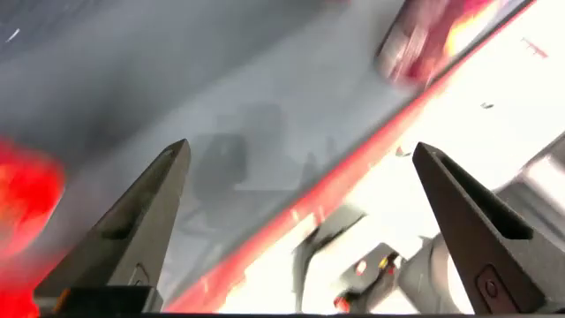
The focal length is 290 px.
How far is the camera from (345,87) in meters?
0.299

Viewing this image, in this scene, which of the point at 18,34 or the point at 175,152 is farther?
the point at 18,34

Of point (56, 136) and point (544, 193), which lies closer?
point (56, 136)

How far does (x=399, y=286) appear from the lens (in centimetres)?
38.8

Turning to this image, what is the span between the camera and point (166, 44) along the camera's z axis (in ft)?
0.997

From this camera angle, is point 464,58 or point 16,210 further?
point 464,58

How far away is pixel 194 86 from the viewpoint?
0.291 meters

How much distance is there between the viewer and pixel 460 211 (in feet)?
0.306

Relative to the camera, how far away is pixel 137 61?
296 millimetres

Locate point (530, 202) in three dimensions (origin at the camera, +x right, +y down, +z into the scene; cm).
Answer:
(36.0, 5.5, 41.5)

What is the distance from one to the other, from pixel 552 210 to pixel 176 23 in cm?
55.4

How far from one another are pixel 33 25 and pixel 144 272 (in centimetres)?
33.1

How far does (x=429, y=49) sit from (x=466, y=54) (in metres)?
0.103

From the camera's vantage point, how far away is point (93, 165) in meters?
0.261

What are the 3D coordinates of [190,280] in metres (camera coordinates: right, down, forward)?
(-0.073, 0.094, 0.235)

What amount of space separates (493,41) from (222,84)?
1.032 ft

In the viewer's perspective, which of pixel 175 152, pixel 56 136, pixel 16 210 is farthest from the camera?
pixel 56 136

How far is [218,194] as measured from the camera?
0.258 m

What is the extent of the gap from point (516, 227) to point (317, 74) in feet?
0.812

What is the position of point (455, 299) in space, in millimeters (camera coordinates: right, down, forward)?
(222, 172, 366)

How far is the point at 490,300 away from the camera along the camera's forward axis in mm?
80

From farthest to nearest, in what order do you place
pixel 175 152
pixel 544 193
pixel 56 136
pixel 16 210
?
pixel 544 193
pixel 56 136
pixel 16 210
pixel 175 152

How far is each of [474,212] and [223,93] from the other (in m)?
0.249
